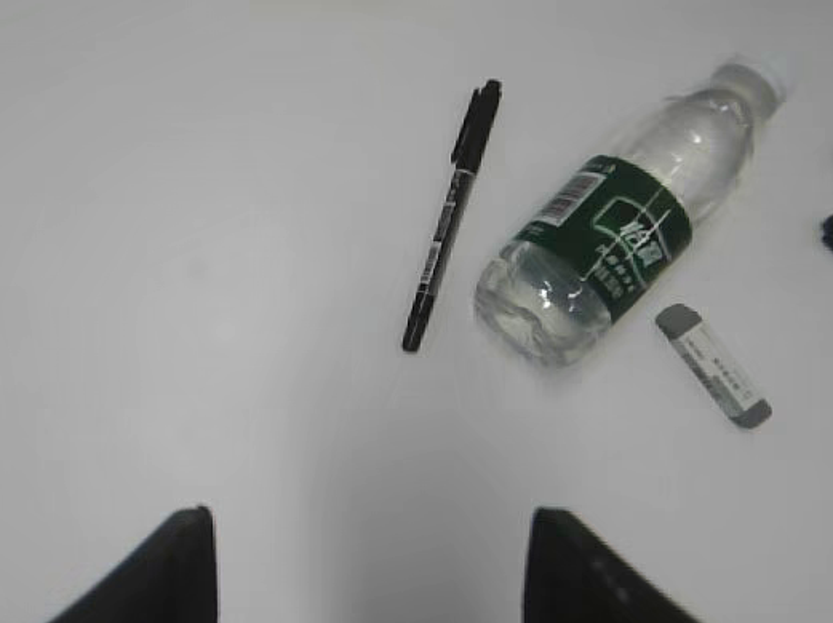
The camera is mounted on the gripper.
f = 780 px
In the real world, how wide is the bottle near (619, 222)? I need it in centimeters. approximately 5 centimetres
